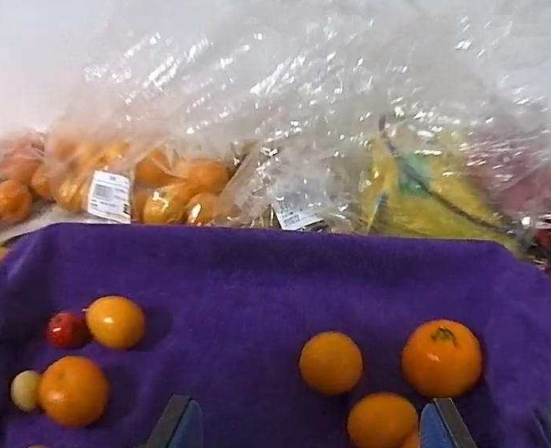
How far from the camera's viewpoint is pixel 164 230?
1.099ft

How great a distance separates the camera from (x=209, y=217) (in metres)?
0.370

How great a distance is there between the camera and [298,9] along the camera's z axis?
1.139 feet

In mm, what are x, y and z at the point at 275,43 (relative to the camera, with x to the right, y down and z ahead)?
(-1, -136, 351)

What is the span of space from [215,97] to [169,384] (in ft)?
0.708

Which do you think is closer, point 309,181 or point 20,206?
point 309,181

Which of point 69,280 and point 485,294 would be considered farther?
point 69,280

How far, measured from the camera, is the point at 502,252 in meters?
0.286

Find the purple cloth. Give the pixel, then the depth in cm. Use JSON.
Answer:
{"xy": [239, 290], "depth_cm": 32.5}

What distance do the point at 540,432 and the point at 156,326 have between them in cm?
23.5

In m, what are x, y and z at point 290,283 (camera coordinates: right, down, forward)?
(0.010, 0.039, 0.321)

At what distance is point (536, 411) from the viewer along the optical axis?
0.624 feet

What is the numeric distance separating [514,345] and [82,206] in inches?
14.00

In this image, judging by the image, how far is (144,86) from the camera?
14.47 inches

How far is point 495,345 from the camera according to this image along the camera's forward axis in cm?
25.1

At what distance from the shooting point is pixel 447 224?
321 mm

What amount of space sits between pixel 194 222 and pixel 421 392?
0.209 m

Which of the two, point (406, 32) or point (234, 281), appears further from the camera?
point (234, 281)
